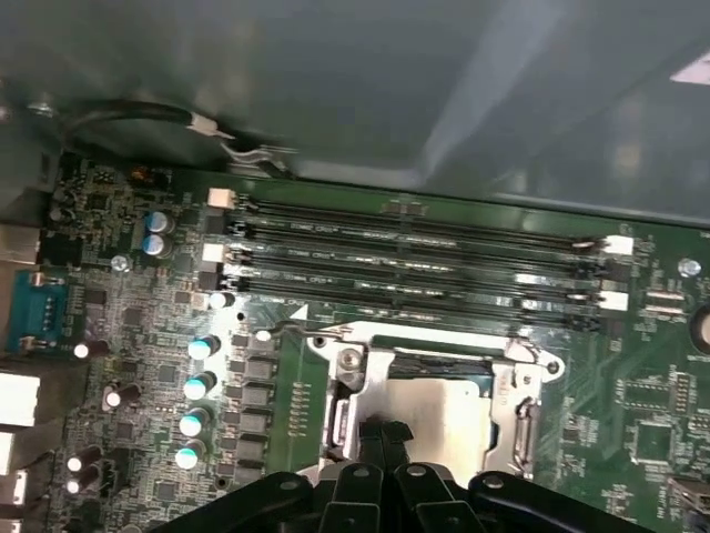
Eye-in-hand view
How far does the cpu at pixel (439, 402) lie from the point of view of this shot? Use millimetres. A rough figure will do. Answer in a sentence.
In camera coordinates, the cpu at pixel (439, 402) has a depth of 168 mm.
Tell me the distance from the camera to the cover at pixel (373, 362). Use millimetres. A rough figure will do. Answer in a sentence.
Seen from the camera, the cover at pixel (373, 362) lies at a depth of 169 mm.
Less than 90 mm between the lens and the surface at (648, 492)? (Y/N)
N.
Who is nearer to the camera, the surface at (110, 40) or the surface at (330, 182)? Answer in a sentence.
In this photo, of the surface at (110, 40) and the surface at (330, 182), the one closer to the camera is the surface at (110, 40).
